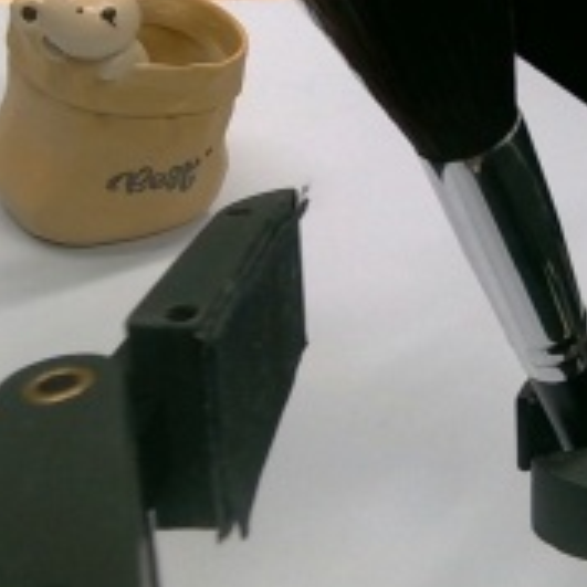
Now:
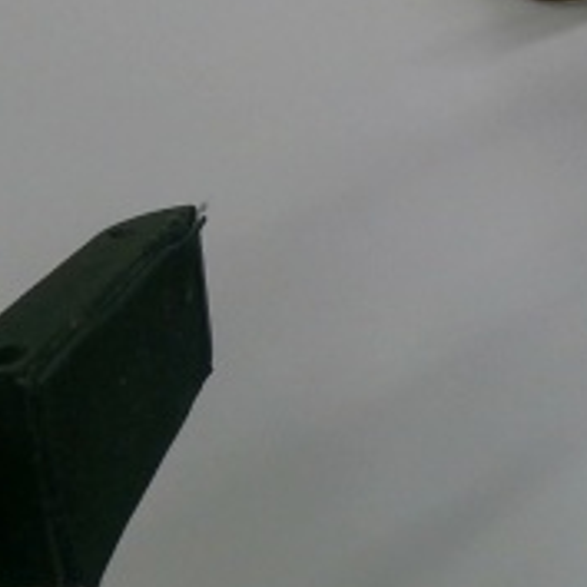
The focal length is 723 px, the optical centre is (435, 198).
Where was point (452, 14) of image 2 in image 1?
out of view
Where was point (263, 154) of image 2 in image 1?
out of view
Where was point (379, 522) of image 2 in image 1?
out of view
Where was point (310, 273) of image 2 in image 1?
out of view
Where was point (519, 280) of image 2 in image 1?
out of view
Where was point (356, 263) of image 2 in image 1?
out of view
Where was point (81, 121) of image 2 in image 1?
out of view
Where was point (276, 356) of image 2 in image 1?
out of view
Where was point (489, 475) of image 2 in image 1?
out of view
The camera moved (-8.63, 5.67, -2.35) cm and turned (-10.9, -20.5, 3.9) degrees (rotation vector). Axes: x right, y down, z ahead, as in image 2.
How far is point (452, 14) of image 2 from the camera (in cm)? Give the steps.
Same point in image 1: out of view, so can't triangulate
Estimated depth ≈ 30.6 cm
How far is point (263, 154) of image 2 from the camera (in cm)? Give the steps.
Same point in image 1: out of view, so can't triangulate
Estimated depth ≈ 24.5 cm
